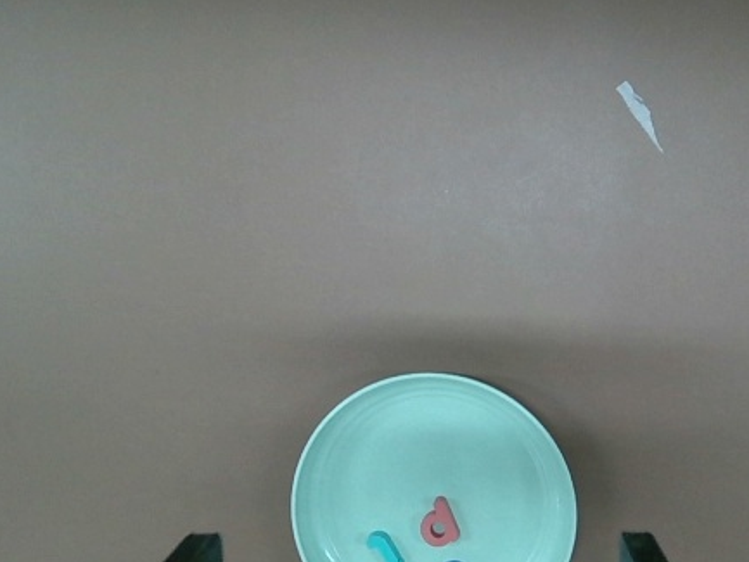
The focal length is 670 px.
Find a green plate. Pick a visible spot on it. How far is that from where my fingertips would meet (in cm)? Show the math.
Where the fingertips would meet: at (423, 547), depth ≈ 16.4 cm
Green plate: at (419, 438), depth ≈ 47.8 cm
Ahead = object depth - fingertip depth = 47.8 - 16.4 = 31.4 cm
Right of the fingertips ≈ -2.2 cm
Down from the fingertips ≈ 4.1 cm
Distance = √(ahead² + right² + down²) = √(31.4² + (-2.2)² + 4.1²) = 31.7 cm
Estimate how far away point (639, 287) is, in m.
0.463
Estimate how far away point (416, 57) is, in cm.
46.4
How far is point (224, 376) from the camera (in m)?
0.492
